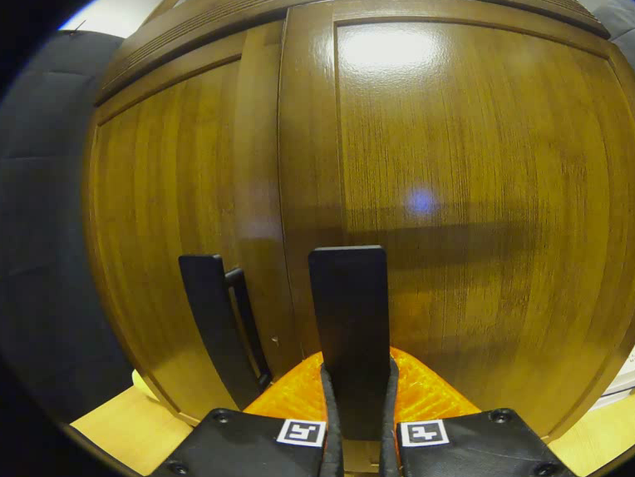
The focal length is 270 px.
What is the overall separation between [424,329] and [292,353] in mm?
85

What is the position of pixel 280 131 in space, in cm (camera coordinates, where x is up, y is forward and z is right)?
(6.7, 13.7, -2.2)

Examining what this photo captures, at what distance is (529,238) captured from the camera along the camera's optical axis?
113 millimetres

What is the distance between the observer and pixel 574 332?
111 millimetres

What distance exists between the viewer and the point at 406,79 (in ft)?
0.376

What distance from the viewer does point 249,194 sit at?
14.8 centimetres

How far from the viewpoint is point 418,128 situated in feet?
0.390

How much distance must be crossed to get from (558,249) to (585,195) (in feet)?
0.142

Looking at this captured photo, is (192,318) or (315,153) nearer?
(315,153)

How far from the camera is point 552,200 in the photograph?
0.344ft

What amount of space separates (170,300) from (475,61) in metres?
0.278

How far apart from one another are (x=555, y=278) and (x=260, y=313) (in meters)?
0.184

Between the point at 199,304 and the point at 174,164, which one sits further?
the point at 174,164

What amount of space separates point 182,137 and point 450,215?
0.603ft

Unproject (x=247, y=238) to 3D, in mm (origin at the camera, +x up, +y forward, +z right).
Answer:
(0, 153, -41)

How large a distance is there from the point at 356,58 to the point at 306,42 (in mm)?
38

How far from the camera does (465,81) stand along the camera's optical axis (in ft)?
0.347

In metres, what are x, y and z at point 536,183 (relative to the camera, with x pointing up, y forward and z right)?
(0.034, 0.106, 0.117)

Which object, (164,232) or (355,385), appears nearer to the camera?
(355,385)

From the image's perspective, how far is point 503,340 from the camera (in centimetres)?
12.7

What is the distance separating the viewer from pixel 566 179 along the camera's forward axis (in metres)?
0.099
